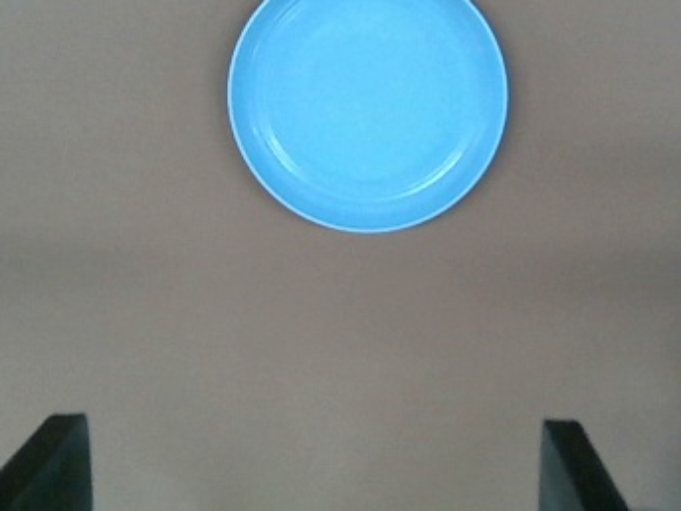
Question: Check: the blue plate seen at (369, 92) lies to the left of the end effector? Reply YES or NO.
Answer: NO

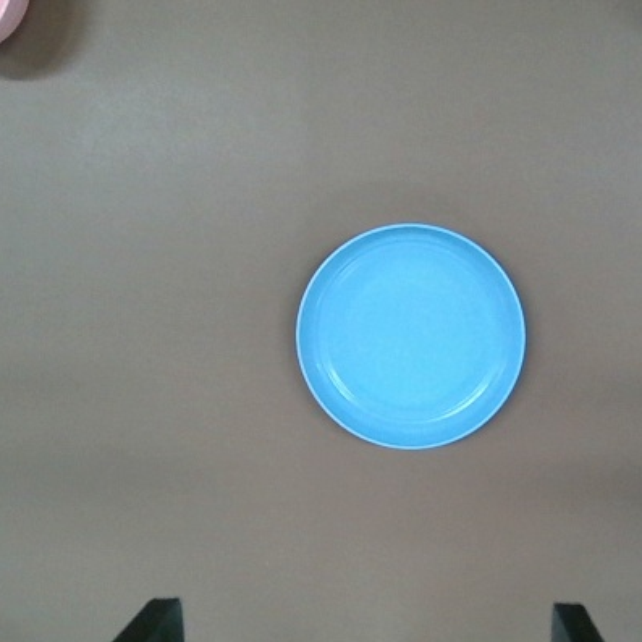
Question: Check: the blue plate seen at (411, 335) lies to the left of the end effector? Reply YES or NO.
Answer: NO

